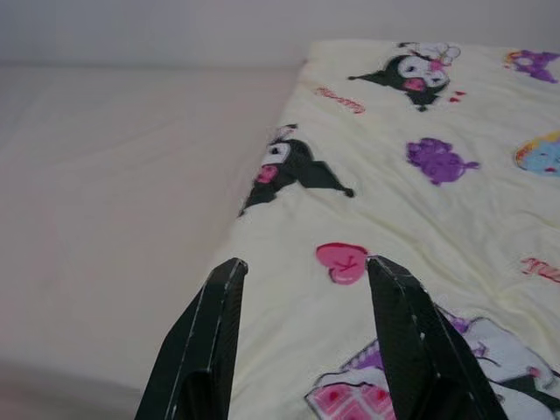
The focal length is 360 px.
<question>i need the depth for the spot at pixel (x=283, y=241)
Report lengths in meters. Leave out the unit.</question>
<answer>0.479</answer>
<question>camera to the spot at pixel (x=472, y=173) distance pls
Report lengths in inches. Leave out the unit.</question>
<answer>22.3</answer>
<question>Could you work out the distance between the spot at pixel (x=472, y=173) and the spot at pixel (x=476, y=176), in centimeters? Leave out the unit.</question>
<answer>0.8</answer>
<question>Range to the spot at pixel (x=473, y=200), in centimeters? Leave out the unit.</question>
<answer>52.9</answer>
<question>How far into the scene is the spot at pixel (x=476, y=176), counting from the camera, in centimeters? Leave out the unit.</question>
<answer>56.2</answer>
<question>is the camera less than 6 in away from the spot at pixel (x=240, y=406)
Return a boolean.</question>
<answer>False</answer>
